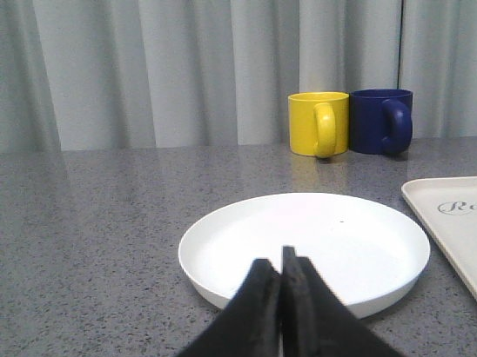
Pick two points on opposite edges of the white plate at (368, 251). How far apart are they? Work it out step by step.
Real span ~ 17.9 cm
Edge pixels: (179, 244), (426, 261)
Span in pixels = sqrt((426 - 179)**2 + (261 - 244)**2) = 248 px
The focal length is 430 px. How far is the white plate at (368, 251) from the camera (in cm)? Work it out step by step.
Distance = focal length * real span / span in pixels = 430 * 17.9 / 248 = 31.0 cm
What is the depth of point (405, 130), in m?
0.552
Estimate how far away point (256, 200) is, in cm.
40.7
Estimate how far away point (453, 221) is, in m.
0.378
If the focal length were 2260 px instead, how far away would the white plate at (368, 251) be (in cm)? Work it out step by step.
Distance = focal length * real span / span in pixels = 2260 * 17.9 / 248 = 163.1 cm
